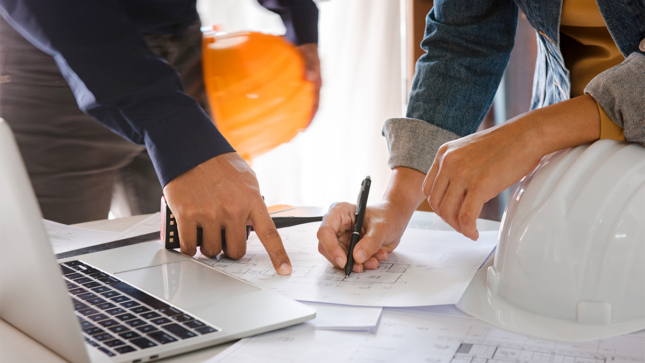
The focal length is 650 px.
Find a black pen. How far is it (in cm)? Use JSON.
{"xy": [358, 223], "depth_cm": 86.5}
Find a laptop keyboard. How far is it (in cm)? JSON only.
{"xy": [124, 312], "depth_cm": 66.4}
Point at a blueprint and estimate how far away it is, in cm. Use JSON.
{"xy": [381, 285], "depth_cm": 77.2}
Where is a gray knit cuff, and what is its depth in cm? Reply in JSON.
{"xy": [414, 143], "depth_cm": 101.2}
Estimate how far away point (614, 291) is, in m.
0.672
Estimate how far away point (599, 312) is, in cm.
67.1
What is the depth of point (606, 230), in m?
0.665
